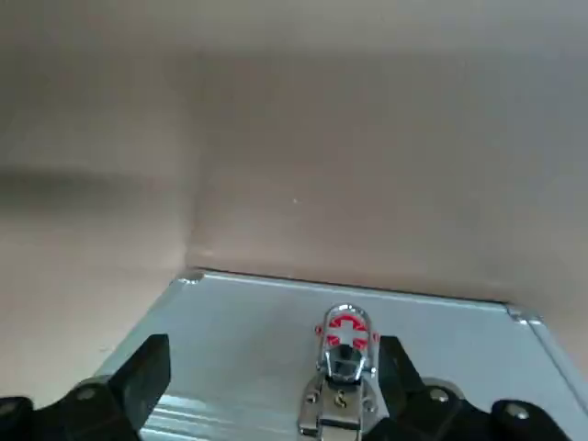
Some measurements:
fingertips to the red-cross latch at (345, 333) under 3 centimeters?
nope
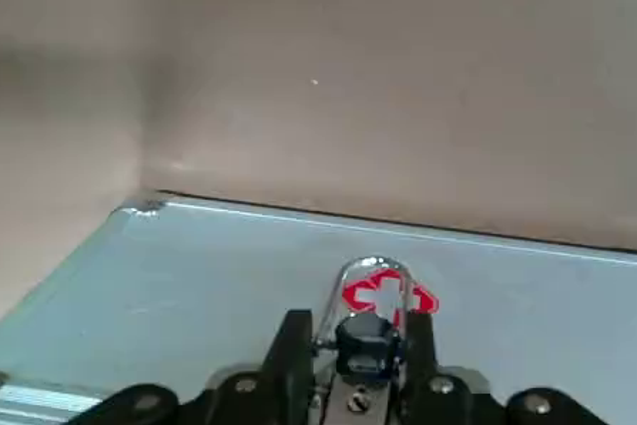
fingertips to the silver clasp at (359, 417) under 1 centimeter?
nope
